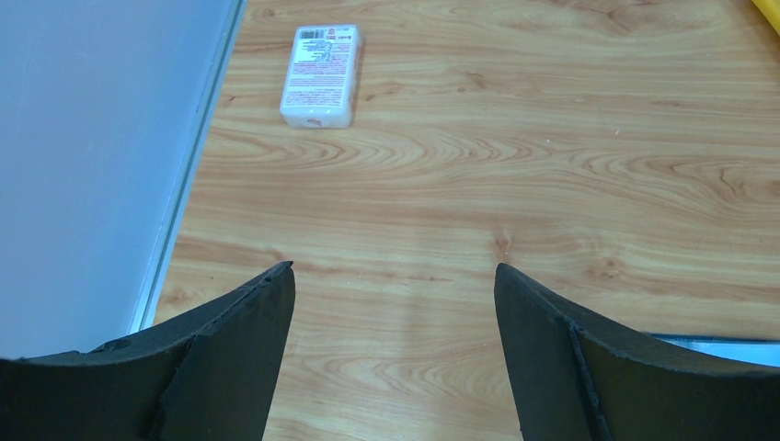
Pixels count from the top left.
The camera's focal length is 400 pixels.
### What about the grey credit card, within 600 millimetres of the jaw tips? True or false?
true

